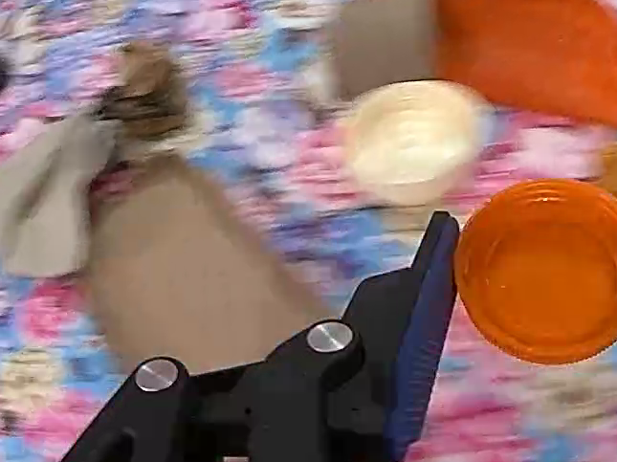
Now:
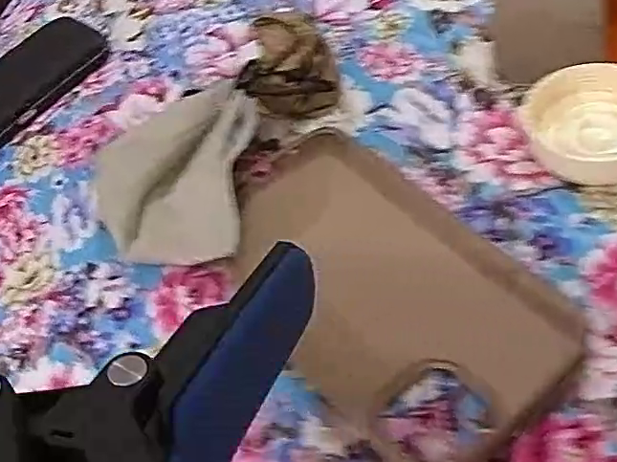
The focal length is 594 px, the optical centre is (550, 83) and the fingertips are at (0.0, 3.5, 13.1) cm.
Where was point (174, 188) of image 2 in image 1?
[39, 209]
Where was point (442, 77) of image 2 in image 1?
[288, 95]
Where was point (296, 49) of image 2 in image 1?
[147, 75]
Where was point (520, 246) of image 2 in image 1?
[316, 267]
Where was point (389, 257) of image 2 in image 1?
[206, 276]
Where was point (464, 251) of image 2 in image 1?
[263, 271]
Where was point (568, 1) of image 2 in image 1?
[401, 18]
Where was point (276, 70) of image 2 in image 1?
[128, 96]
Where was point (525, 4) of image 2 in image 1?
[364, 21]
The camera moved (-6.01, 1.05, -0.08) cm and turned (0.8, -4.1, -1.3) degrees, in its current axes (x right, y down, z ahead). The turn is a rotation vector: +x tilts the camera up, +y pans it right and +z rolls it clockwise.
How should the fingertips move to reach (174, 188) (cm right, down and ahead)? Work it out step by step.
Match in image 1: (39, 209)
Lens distortion: too large to triangulate
Depth by eye ≈ 19.5 cm
Right of the camera ≈ -14.7 cm
Down from the camera ≈ 4.1 cm
Offset = (right, down, depth) - fingertips = (-14.7, 4.1, 19.5) - (0.0, 3.5, 13.1) = (-14.7, 0.6, 6.4) cm
Between the fingers? no
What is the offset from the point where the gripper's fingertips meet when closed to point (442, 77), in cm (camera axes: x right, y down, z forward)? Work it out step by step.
Match in image 1: (288, 95)
Lens distortion: too large to triangulate
Depth by eye ≈ 28.9 cm
Right of the camera = (x - centre x) * depth / focal length = (442 - 550) * 28.9 / 594 = -5.3 cm
Down from the camera = (y - centre y) * depth / focal length = (77 - 83) * 28.9 / 594 = -0.3 cm
Offset = (right, down, depth) - fingertips = (-5.3, -0.3, 28.9) - (0.0, 3.5, 13.1) = (-5.3, -3.8, 15.8) cm
Between the fingers? no
